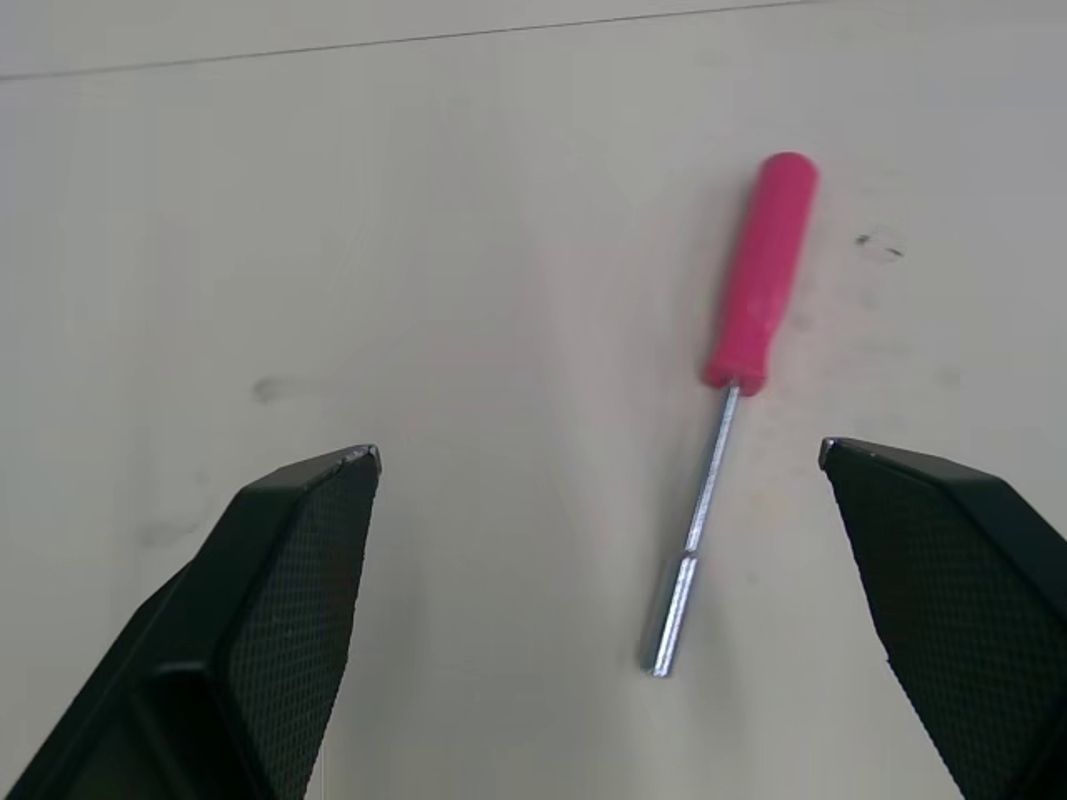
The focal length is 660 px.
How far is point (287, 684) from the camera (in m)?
0.066
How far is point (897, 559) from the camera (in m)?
0.081
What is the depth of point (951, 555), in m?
0.070
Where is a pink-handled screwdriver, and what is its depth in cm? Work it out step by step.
Position in the image: (779, 207)
Endpoints: (654, 676), (794, 154)
Apparent size = sqrt((794 - 654)^2 + (676 - 154)^2) = 540 px
True size: about 17.3 cm
Depth = focal length * true size / apparent size = 660 * 17.3 / 540 = 21.1 cm
